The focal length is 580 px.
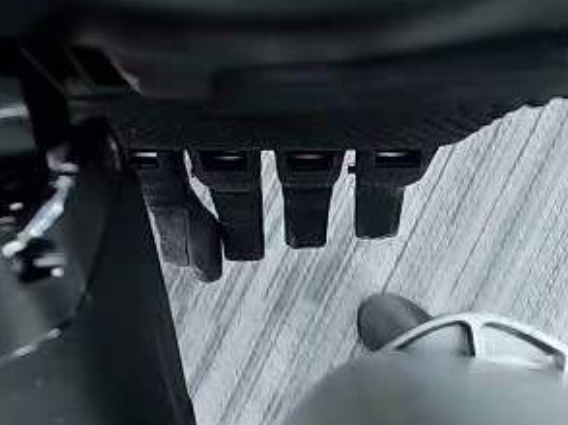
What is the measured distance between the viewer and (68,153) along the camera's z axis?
62mm

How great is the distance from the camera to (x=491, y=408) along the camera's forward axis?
10.2cm

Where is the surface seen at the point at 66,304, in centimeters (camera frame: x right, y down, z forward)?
(-2.3, 1.0, 6.0)

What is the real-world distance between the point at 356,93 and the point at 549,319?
0.471 metres

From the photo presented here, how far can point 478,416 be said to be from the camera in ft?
0.328

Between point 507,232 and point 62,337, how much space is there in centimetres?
48.7

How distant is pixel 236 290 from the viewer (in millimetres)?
538

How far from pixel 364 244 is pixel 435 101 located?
1.512 ft

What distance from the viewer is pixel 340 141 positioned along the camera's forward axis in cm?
8.1

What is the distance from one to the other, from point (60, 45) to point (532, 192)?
1.643 ft

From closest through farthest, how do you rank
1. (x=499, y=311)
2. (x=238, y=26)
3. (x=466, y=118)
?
(x=238, y=26) → (x=466, y=118) → (x=499, y=311)

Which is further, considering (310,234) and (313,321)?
(313,321)

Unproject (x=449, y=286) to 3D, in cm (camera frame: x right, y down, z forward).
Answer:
(14.1, 6.4, 49.8)

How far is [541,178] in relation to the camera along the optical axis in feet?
1.652

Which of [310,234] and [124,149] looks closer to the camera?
[124,149]

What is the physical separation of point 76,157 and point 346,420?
0.073 metres

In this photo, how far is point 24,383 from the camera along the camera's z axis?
0.060m

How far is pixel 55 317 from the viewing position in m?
0.059

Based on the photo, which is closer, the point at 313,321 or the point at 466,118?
the point at 466,118

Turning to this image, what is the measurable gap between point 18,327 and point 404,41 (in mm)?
46

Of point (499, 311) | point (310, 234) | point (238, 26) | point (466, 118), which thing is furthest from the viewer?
point (499, 311)

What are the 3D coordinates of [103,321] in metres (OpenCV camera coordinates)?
(-0.020, 0.012, 0.063)

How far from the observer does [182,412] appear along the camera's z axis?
0.265ft
